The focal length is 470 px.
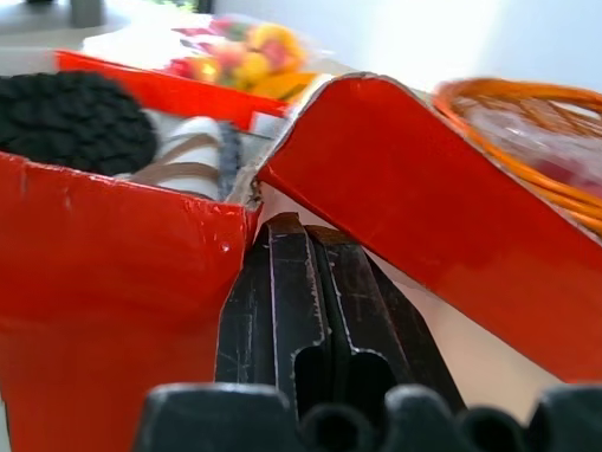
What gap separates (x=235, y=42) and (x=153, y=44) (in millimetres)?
68

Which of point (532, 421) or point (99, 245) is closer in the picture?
point (532, 421)

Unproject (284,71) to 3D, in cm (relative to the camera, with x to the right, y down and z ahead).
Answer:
(-1.3, -12.6, 37.8)

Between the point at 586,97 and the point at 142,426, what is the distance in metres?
0.456

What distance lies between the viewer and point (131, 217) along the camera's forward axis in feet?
0.258

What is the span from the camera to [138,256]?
82mm

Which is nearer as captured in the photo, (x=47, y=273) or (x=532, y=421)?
(x=532, y=421)

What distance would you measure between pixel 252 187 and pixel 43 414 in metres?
0.070

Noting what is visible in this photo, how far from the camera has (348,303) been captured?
0.230 ft

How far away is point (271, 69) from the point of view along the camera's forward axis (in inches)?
14.65

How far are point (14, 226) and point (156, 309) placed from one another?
1.15 inches

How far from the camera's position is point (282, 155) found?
88 mm

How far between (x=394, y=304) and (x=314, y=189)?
2.8cm

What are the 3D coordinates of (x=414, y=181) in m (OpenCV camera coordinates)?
(0.021, -0.008, 0.088)

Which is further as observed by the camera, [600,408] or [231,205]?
[231,205]

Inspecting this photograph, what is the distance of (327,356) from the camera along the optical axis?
0.064 meters

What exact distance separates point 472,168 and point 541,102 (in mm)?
360

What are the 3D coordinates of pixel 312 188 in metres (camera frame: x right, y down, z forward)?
(0.002, -0.007, 0.090)

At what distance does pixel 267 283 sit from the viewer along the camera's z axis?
75mm

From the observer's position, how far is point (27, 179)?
7.6 centimetres

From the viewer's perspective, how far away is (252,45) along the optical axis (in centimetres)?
38.1
